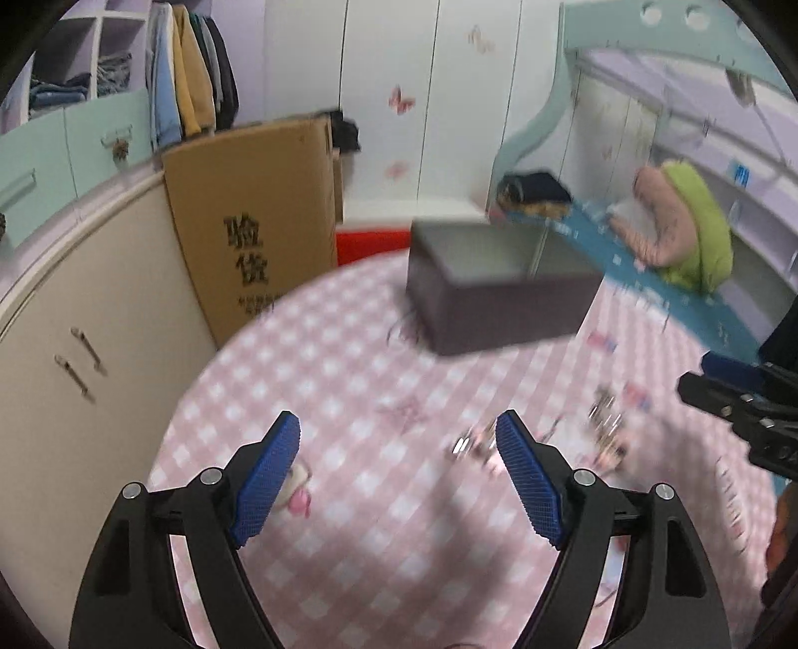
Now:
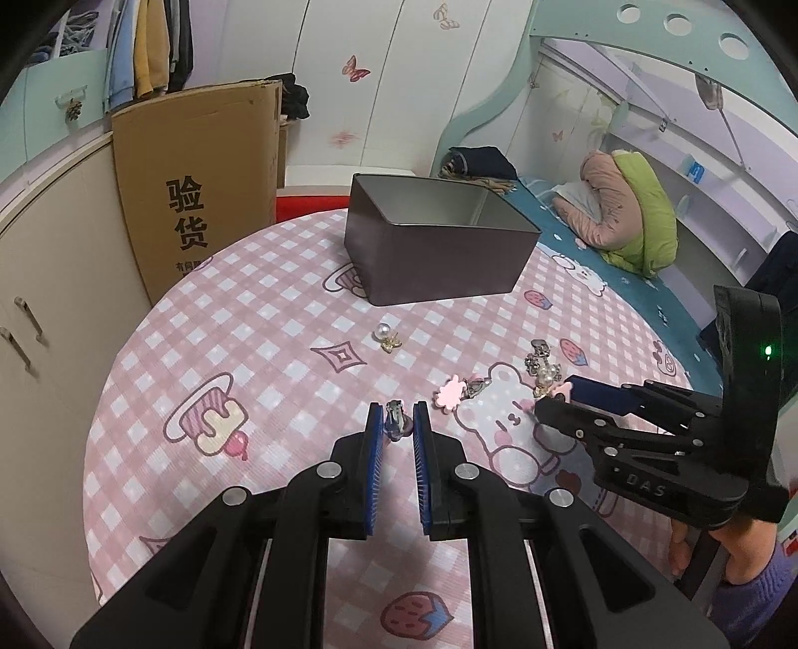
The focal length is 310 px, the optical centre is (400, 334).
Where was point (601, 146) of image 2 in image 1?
[649, 158]
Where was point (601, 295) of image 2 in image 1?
[663, 330]
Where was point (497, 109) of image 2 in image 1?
[544, 130]
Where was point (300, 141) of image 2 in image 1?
[355, 174]
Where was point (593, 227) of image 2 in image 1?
[651, 247]
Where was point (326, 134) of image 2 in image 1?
[380, 167]
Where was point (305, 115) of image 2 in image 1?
[357, 149]
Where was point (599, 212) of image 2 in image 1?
[655, 230]
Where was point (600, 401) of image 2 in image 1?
moved
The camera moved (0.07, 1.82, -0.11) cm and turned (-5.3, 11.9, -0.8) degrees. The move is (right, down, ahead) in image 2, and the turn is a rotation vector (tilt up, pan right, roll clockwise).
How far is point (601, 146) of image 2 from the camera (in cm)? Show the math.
In image 1: (649, 158)
Lens distortion: too large to triangulate
Depth by eye ≈ 148.0 cm
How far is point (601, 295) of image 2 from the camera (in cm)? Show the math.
In image 1: (663, 330)
Lens distortion: too large to triangulate
Depth by eye ≈ 32.9 cm
